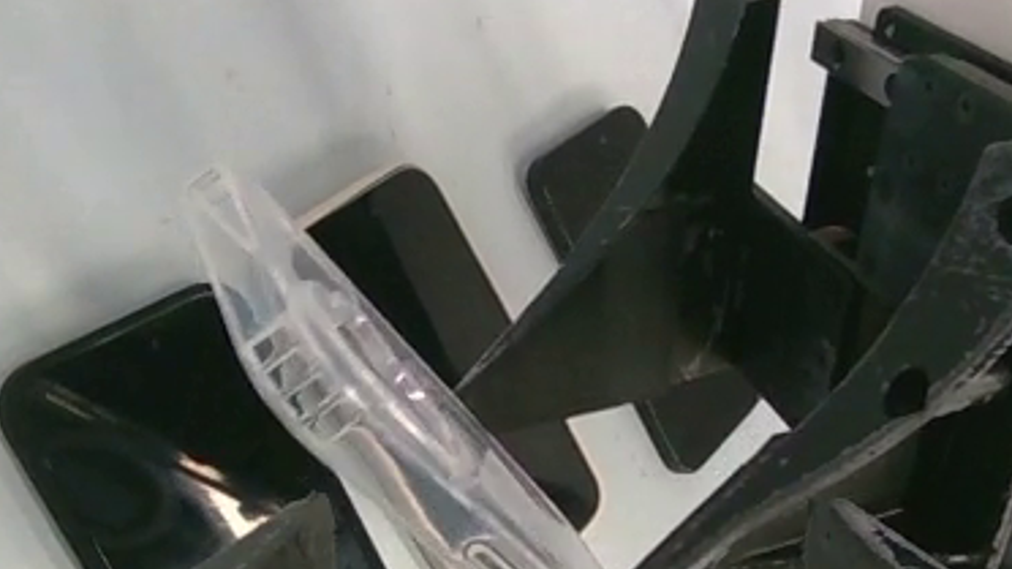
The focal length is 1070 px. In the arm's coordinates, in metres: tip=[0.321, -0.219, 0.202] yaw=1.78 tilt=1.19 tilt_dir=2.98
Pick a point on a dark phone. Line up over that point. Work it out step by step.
Dark phone: pixel (692, 417)
Going straight down, the gripper lands at: (426, 532)
Gap right in the picture ≈ 0.237 m
Gap up in the picture ≈ 0.059 m
Picture right, in the arm's axes = (cos(yaw), sin(yaw)) = (cos(1.78), sin(1.78)) = (-0.208, 0.978)
Picture up, in the arm's axes = (-sin(yaw), cos(yaw)) = (-0.978, -0.208)
Move = gap right × picture right + gap up × picture up = 0.237 × (-0.208, 0.978) + 0.059 × (-0.978, -0.208) = (-0.107, 0.220) m
Target = tip + move = (0.321, -0.219) + (-0.107, 0.220) = (0.214, 0.001) m
Distance to move = √((-0.107)² + 0.220²) = 0.245 m
Lined up before moving (within 0.02 m)? 0.245 ≥ 0.02, so no
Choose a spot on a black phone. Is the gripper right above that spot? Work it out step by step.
Black phone: pixel (148, 445)
Going straight down, the gripper lands at: (426, 532)
Gap right in the picture ≈ 0.006 m, ignoring height (the point only appears left of the landing spot because of the viewpoint)
Gap up in the picture ≈ 0.029 m
Picture right, in the arm's axes = (cos(yaw), sin(yaw)) = (cos(1.78), sin(1.78)) = (-0.208, 0.978)
Picture up, in the arm's axes = (-sin(yaw), cos(yaw)) = (-0.978, -0.208)
Move = gap right × picture right + gap up × picture up = 0.006 × (-0.208, 0.978) + 0.029 × (-0.978, -0.208) = (-0.030, 0.000) m
Target = tip + move = (0.321, -0.219) + (-0.030, 0.000) = (0.291, -0.219) m
Distance to move = √((-0.030)² + 0.000²) = 0.030 m
Lined up (within 0.02 m)? 0.030 ≥ 0.02, so no
